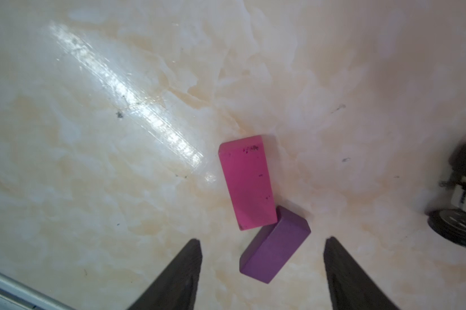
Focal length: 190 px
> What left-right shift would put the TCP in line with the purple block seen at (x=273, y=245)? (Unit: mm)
Right: 10 mm
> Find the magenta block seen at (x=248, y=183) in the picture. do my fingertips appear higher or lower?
Lower
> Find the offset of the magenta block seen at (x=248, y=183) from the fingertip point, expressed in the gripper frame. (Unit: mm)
Left: 8 mm; up: 9 mm; forward: 38 mm
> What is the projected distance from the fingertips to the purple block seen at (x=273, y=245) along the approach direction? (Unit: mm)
Around 35 mm
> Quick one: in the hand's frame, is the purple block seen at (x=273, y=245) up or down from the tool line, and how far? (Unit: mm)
Down: 44 mm
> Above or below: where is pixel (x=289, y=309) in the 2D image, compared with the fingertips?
Below
